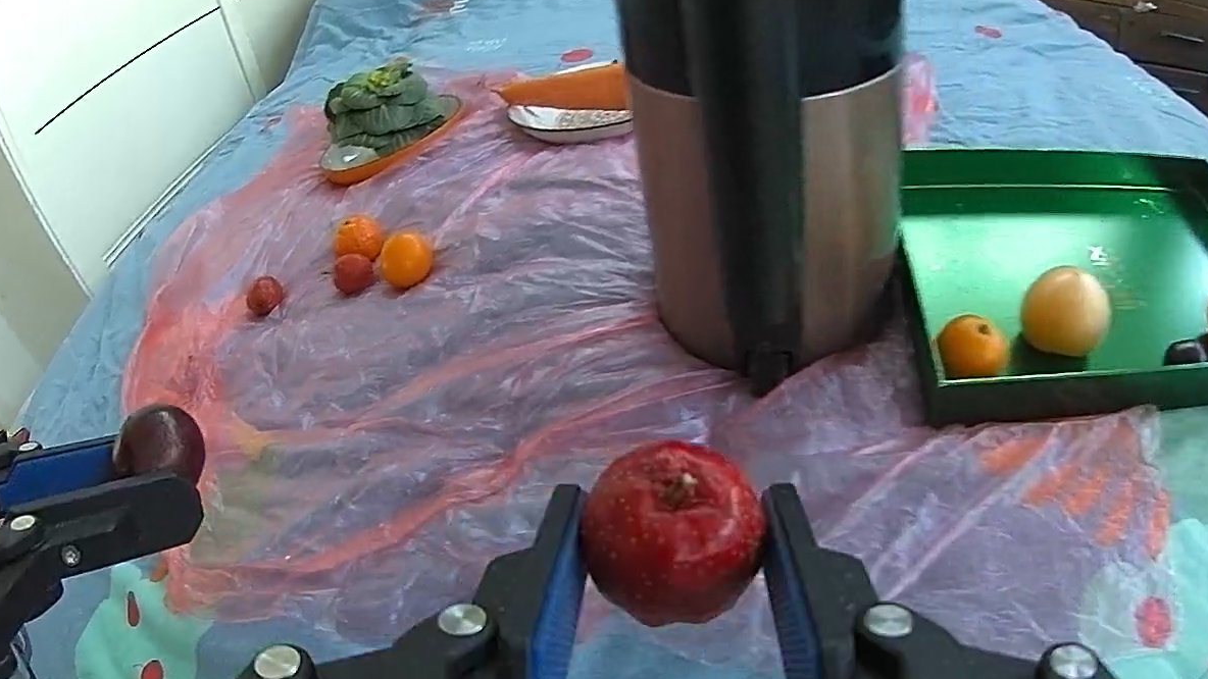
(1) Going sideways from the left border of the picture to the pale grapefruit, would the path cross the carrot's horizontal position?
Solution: Yes.
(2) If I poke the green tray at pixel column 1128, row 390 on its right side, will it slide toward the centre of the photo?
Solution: Yes.
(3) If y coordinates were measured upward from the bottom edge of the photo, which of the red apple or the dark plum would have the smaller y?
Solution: The red apple.
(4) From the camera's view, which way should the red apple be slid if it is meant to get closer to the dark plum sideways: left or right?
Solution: Right.
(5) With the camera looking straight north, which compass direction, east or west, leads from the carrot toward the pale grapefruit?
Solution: East.
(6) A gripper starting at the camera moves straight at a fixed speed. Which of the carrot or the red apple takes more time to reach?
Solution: The carrot.
